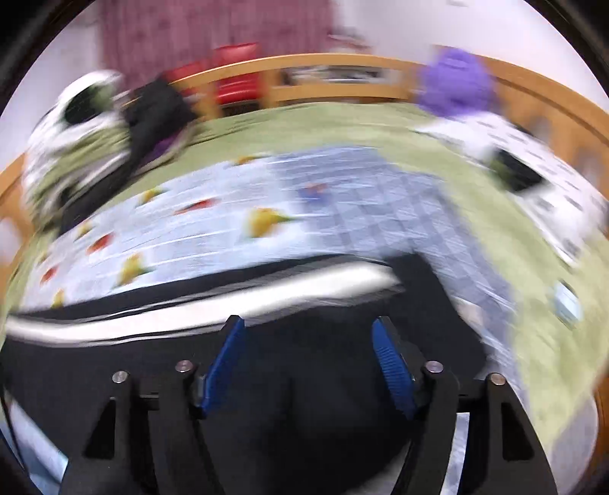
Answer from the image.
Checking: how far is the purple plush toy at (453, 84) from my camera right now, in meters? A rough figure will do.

0.60 m

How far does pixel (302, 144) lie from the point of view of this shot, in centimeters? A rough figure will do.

55 cm

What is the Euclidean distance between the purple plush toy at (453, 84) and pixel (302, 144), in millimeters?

717 mm

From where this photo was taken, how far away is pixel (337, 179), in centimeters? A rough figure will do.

39 cm

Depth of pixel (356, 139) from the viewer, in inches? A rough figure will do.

22 in

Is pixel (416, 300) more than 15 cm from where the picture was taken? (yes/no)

yes

